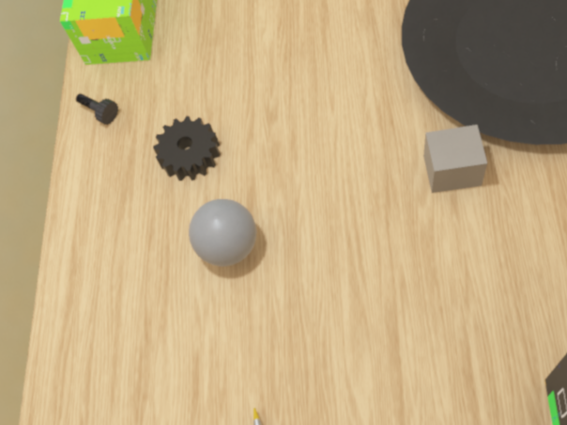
**Which sits further from the lens, the plate @ column 540, row 57 or the ball @ column 222, row 232?
A: the plate
B: the ball**
A

**Distance of pixel column 179, row 311 relative to pixel column 115, row 313?
A: 2 inches
B: 1 inch**
A

**What's the distance between the ball @ column 222, row 232 and the bolt @ column 100, row 108?
A: 8 inches
B: 5 inches**
A

**Give the depth of the bolt @ column 100, row 108 relative to the camera.
A: 59 inches
B: 27 inches**
B

**Give me the range from the camera to the block @ column 454, row 159.
A: 14 inches
B: 9 inches
C: 24 inches**
C

**Depth reading at pixel column 213, row 209?
A: 23 inches
B: 6 inches
C: 12 inches**
A

